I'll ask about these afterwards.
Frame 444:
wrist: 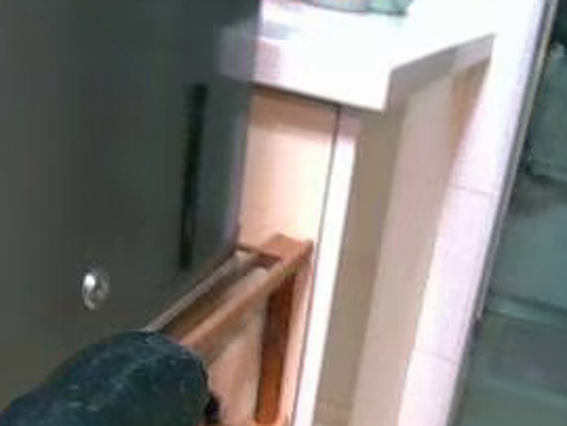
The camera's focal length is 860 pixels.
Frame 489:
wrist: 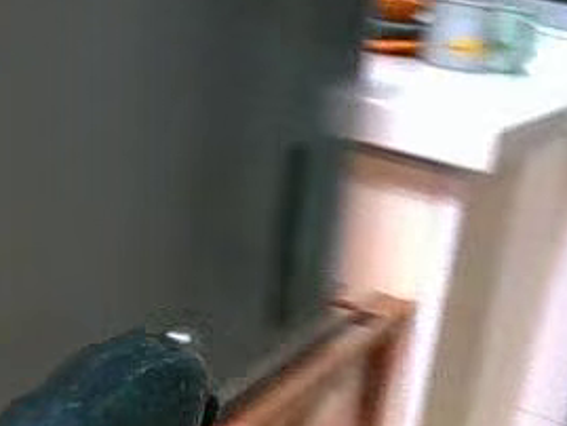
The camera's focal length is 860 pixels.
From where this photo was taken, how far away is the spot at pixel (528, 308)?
Relative to the camera, the spot at pixel (528, 308) sits at a depth of 104.7 cm.
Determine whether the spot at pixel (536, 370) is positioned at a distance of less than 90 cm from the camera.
no
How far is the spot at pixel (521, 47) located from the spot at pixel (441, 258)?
The spot at pixel (521, 47) and the spot at pixel (441, 258) sit about 44.1 cm from each other.
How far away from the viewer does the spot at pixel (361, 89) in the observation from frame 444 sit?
The depth at the spot at pixel (361, 89) in the observation from frame 444 is 69.3 cm.
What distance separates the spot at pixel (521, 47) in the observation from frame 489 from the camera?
The spot at pixel (521, 47) in the observation from frame 489 is at a depth of 105.0 cm.
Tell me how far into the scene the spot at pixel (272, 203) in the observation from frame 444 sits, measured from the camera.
The spot at pixel (272, 203) in the observation from frame 444 is at a depth of 76.0 cm.
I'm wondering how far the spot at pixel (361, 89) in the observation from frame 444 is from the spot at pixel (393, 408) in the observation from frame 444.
The actual distance between the spot at pixel (393, 408) in the observation from frame 444 and the spot at pixel (361, 89) in the observation from frame 444 is close to 67.9 cm.
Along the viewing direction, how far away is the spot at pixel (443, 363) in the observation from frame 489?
The spot at pixel (443, 363) in the observation from frame 489 lies at roughly 79.8 cm from the camera.
